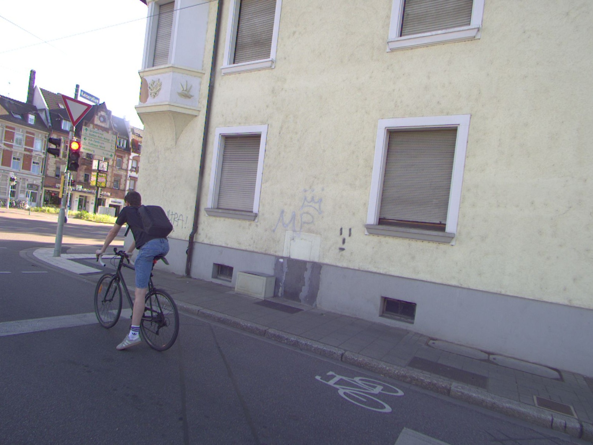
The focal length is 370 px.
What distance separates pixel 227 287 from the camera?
822 cm

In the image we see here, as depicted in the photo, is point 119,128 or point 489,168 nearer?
point 489,168

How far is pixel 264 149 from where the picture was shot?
8.14 meters

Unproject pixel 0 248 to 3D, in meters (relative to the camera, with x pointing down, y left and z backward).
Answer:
(0.72, 8.52, -10.10)

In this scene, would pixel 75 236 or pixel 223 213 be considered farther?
pixel 75 236

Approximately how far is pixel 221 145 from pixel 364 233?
4.17m

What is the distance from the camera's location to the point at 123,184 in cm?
6458

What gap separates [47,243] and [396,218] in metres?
12.3

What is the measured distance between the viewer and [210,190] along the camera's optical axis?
8.85 metres

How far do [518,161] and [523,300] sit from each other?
2052 millimetres

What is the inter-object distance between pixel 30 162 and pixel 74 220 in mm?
30426

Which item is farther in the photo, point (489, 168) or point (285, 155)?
point (285, 155)

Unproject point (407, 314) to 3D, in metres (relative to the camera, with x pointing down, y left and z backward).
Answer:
(2.15, -2.68, -8.97)

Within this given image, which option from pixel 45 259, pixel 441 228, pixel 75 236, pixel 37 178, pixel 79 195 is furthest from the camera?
pixel 79 195

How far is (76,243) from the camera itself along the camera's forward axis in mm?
14375

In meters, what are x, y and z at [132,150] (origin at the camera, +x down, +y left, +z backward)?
(-12.73, 29.91, -65.85)

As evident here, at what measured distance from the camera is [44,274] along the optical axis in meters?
7.55

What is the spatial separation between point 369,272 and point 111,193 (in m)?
65.5

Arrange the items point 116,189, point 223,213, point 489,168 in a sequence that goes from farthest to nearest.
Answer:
point 116,189 > point 223,213 > point 489,168

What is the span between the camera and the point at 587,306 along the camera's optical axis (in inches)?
210

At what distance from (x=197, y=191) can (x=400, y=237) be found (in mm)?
5054

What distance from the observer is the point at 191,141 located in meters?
9.27

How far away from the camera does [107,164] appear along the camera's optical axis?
33.1 metres
